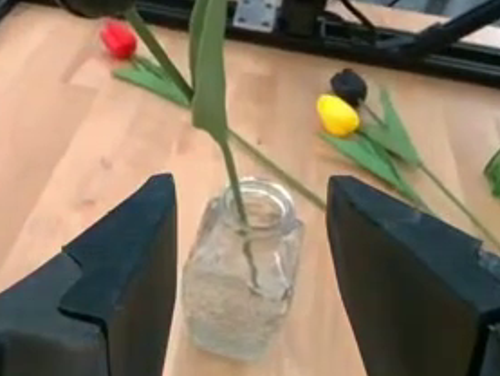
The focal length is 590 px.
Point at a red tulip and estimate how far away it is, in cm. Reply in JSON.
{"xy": [118, 38], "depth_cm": 67.8}
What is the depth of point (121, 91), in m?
0.64
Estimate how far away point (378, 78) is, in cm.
72.1
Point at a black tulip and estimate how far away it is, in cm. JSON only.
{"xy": [347, 84], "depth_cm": 64.8}
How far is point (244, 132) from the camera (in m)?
0.61
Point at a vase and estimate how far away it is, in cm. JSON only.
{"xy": [239, 277], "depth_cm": 34.7}
